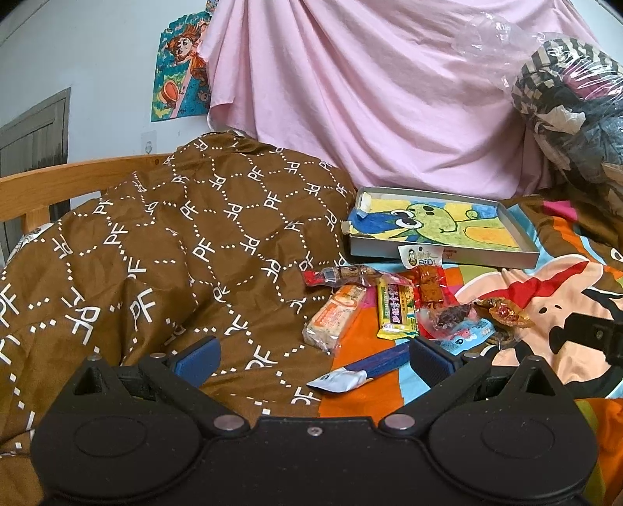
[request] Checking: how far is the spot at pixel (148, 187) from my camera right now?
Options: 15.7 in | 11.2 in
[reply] 15.7 in
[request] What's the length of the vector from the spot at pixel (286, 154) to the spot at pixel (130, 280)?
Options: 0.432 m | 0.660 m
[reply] 0.432 m
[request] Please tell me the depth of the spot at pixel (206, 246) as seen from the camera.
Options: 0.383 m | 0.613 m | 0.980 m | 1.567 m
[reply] 0.383 m
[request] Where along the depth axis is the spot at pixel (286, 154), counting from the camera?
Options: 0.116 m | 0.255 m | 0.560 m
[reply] 0.560 m
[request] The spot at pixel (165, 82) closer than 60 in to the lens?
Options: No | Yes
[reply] Yes
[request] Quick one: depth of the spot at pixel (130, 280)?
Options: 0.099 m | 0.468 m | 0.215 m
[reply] 0.215 m
